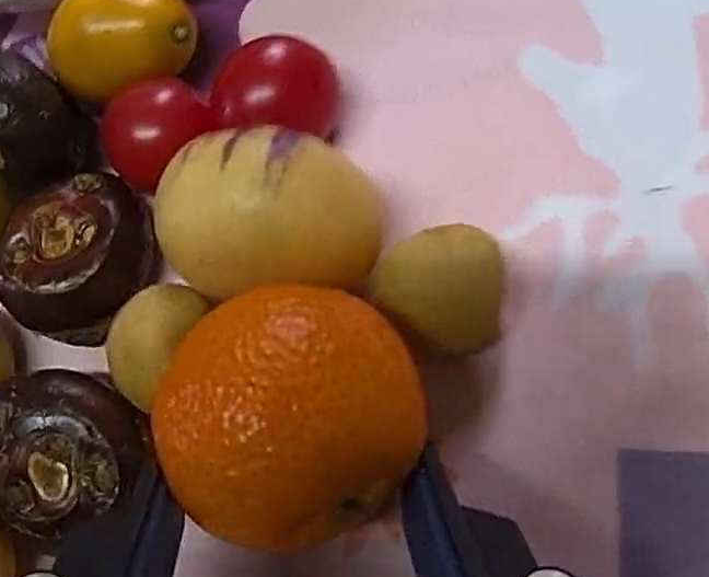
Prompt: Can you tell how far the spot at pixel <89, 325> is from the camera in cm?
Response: 14.7

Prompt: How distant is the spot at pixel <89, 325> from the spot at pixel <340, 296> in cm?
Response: 7.1

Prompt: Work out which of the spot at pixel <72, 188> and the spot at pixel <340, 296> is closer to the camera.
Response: spot at pixel <340, 296>

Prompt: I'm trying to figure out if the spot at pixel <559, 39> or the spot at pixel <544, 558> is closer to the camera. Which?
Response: spot at pixel <544, 558>

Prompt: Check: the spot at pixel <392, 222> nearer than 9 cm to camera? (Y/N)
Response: N.

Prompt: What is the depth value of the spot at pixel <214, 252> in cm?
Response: 12.2

